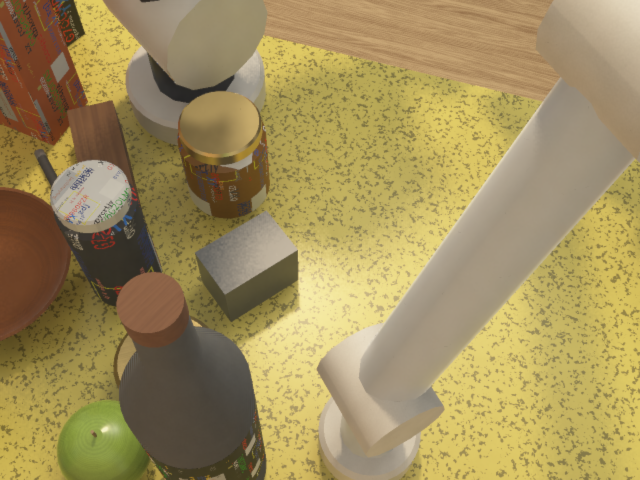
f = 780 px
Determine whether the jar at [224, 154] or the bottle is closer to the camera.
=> bottle
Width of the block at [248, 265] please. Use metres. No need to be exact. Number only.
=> 0.08
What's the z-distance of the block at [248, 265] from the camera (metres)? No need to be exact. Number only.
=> 0.63
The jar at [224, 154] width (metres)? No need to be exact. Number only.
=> 0.07
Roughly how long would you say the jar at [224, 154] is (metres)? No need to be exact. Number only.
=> 0.12
